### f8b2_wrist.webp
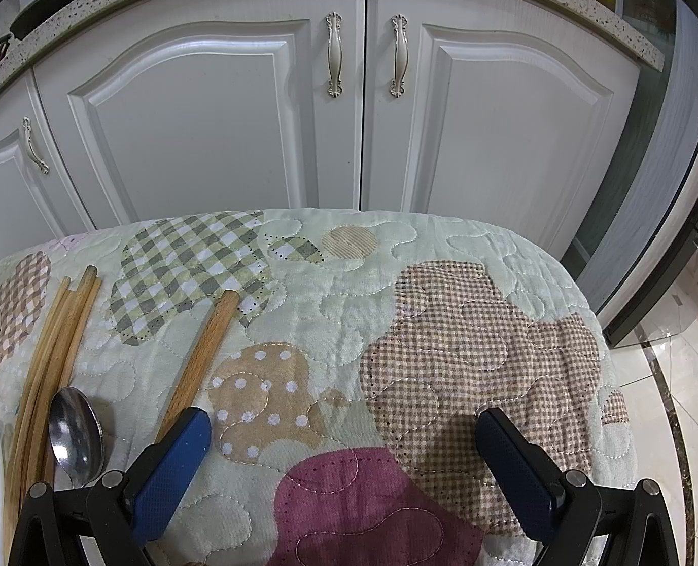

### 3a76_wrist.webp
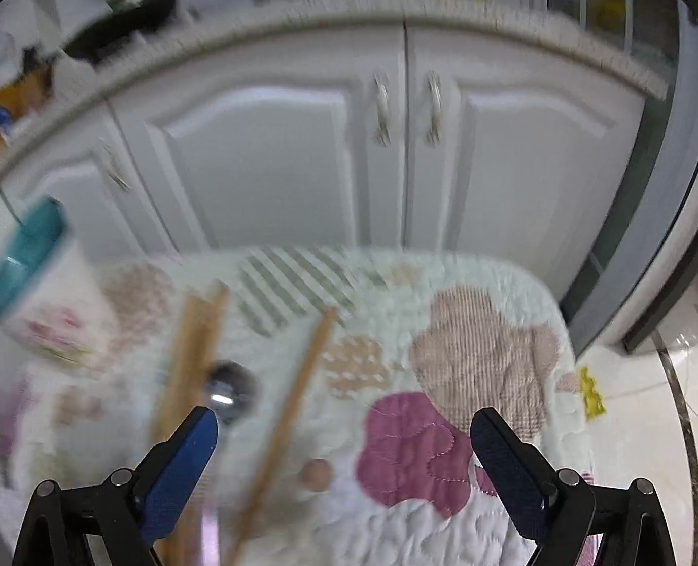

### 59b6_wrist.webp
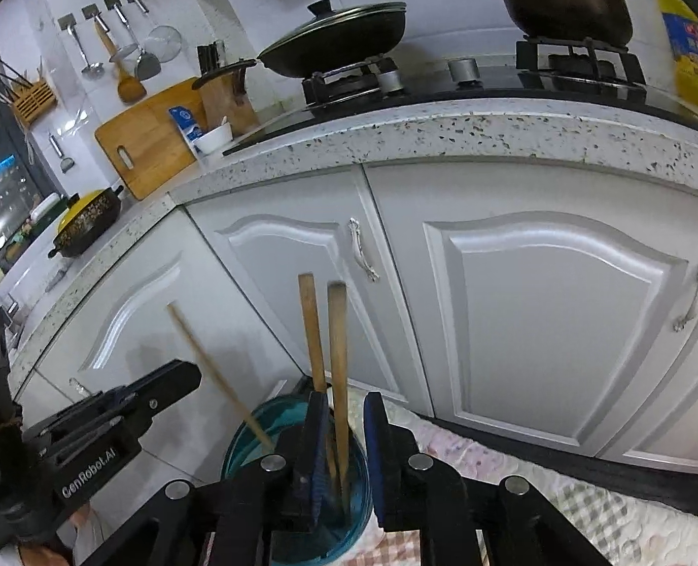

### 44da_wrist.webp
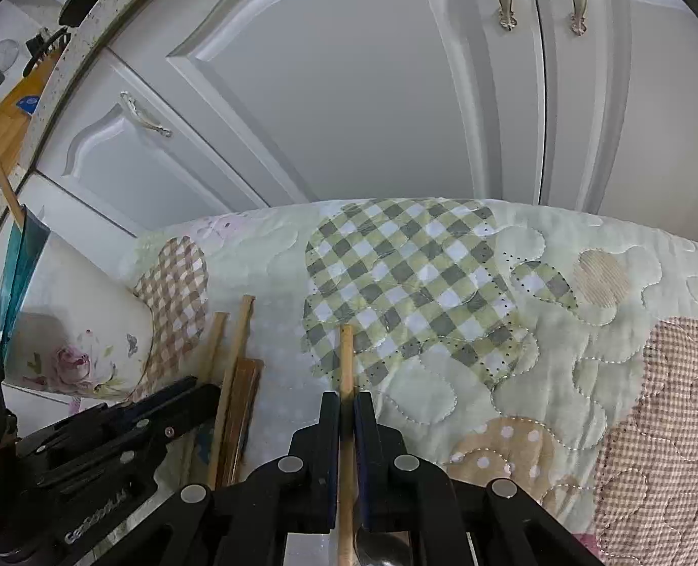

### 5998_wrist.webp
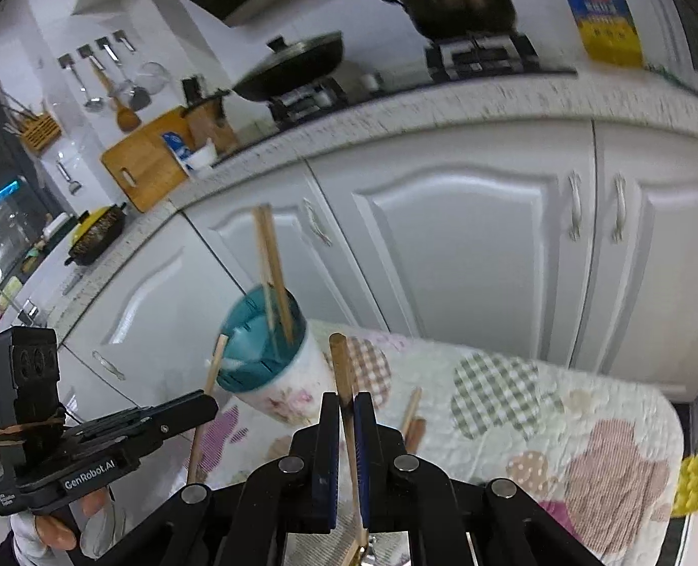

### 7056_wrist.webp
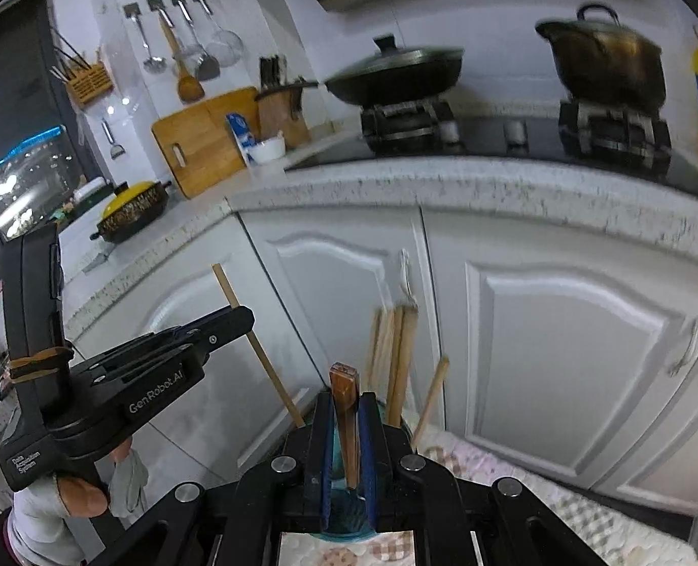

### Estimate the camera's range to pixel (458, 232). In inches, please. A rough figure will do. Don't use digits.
fifteen inches

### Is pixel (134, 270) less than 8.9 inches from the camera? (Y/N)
N

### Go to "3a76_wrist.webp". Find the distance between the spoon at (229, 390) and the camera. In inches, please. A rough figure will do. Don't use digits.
seven inches

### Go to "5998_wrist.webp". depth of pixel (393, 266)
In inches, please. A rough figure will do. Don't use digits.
twenty-four inches

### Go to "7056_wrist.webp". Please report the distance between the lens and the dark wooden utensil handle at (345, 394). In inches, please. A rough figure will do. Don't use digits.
five inches

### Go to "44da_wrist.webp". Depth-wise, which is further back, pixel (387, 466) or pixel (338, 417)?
pixel (338, 417)

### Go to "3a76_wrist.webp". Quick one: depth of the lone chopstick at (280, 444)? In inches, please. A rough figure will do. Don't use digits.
seven inches

